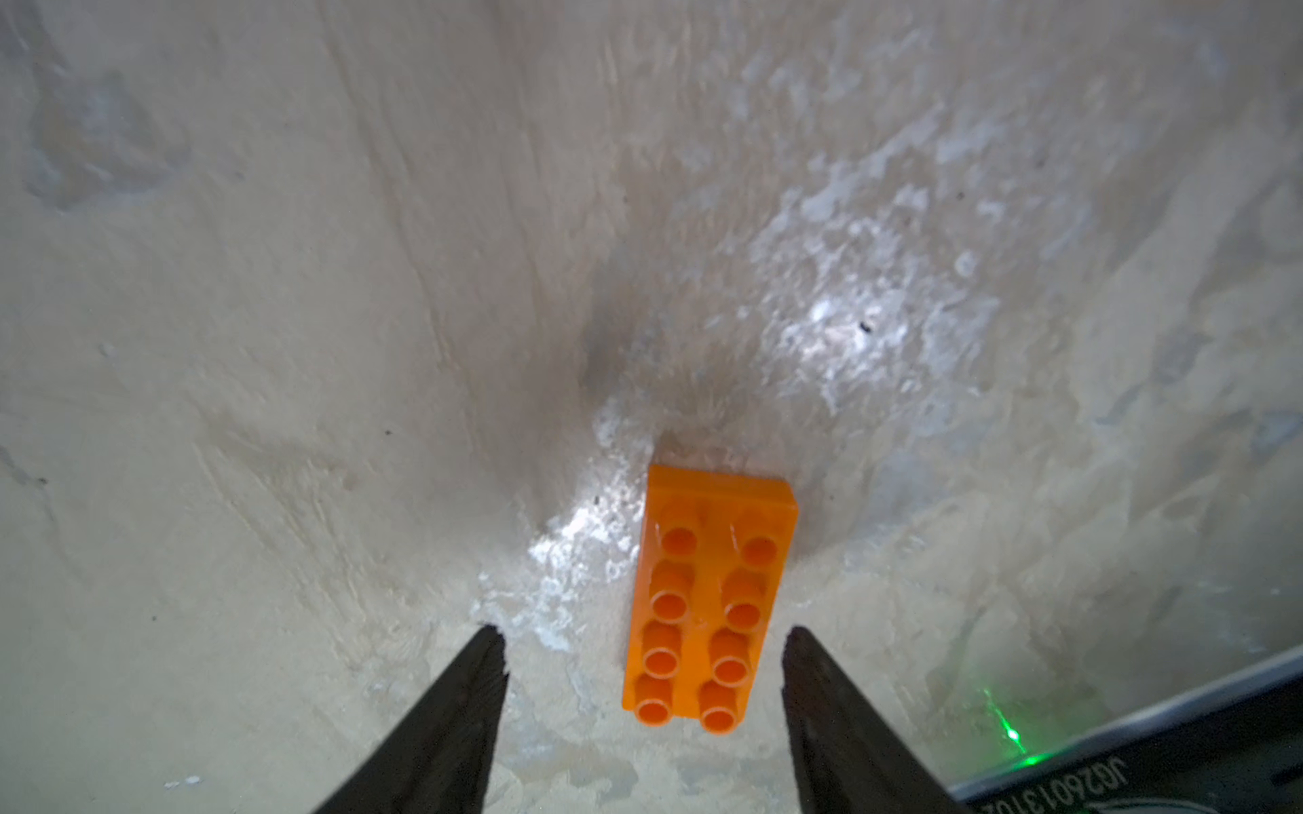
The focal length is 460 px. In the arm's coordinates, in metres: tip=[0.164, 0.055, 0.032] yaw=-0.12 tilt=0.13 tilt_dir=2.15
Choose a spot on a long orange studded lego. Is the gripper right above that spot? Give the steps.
Long orange studded lego: at (716, 521)
Where the gripper would land: (642, 616)
Gap right in the picture ≈ 0.015 m
Gap up in the picture ≈ 0.025 m
Picture right, in the arm's axes = (cos(yaw), sin(yaw)) = (cos(-0.12), sin(-0.12)) = (0.993, -0.120)
Picture up, in the arm's axes = (-sin(yaw), cos(yaw)) = (0.120, 0.993)
Move = gap right × picture right + gap up × picture up = 0.015 × (0.993, -0.120) + 0.025 × (0.120, 0.993) = (0.018, 0.023) m
Target = tip + move = (0.164, 0.055) + (0.018, 0.023) = (0.182, 0.078) m
Length of the move = √(0.018² + 0.023²) = 0.029 m
Lined up (within 0.02 m)? 0.029 ≥ 0.02, so no
